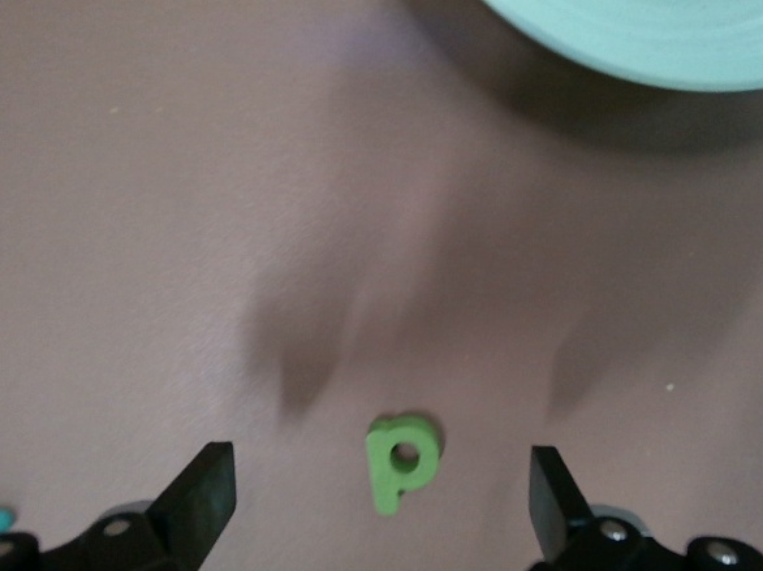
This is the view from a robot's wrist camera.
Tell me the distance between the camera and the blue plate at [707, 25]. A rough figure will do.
15cm
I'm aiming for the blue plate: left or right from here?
Right
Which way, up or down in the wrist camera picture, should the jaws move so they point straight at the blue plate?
Up
